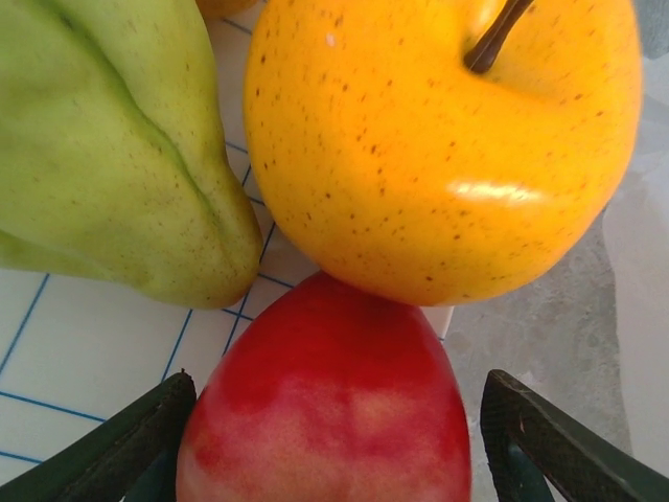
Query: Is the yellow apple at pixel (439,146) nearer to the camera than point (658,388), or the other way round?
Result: the yellow apple at pixel (439,146)
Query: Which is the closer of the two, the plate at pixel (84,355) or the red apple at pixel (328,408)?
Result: the red apple
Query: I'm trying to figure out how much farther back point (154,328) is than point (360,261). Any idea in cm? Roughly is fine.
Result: approx. 3 cm
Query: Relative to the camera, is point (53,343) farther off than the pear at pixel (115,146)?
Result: yes
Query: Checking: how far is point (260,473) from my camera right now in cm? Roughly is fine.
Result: approx. 6 cm
